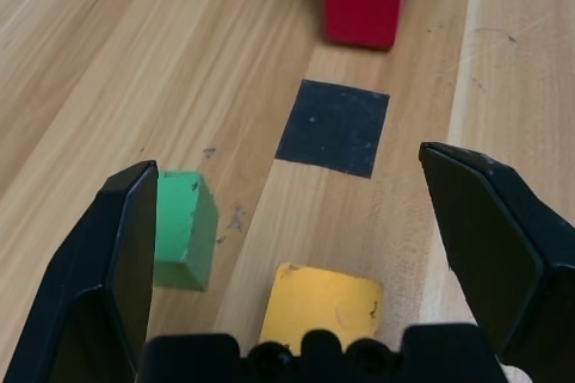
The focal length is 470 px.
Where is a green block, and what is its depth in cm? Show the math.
Location: (186, 212)
Endpoints: (183, 288), (189, 171)
Size in pixels = sqrt((189 - 183)^2 + (288 - 171)^2) = 117 px
True size: about 5.2 cm
Depth = focal length * true size / size in pixels = 470 * 5.2 / 117 = 20.9 cm
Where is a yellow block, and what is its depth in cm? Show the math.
Location: (310, 298)
Endpoints: (269, 303), (377, 327)
Size in pixels = sqrt((377 - 269)^2 + (327 - 303)^2) = 111 px
True size: about 3.8 cm
Depth = focal length * true size / size in pixels = 470 * 3.8 / 111 = 16.1 cm
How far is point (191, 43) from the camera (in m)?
0.301
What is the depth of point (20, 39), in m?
0.328
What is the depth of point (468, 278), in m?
0.099
